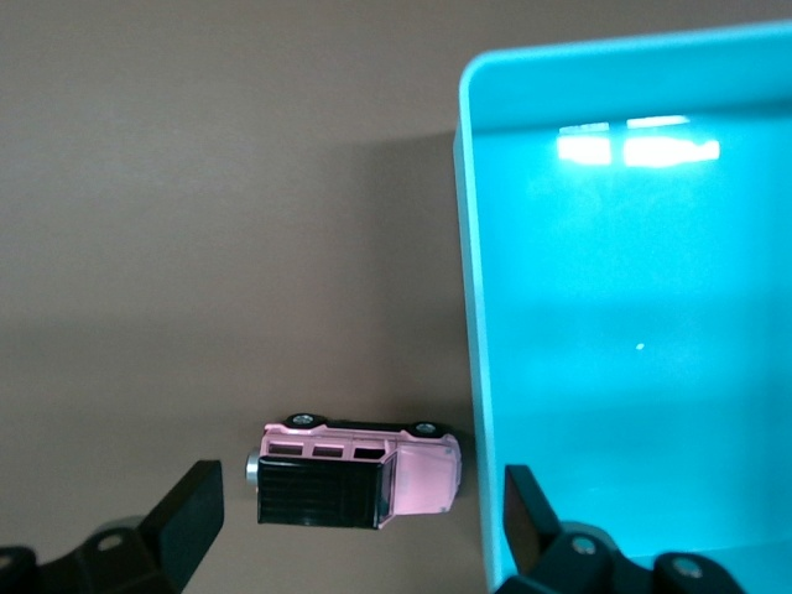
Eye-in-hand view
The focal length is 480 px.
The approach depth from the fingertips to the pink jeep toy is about 4.2 inches.
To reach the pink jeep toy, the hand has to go left.
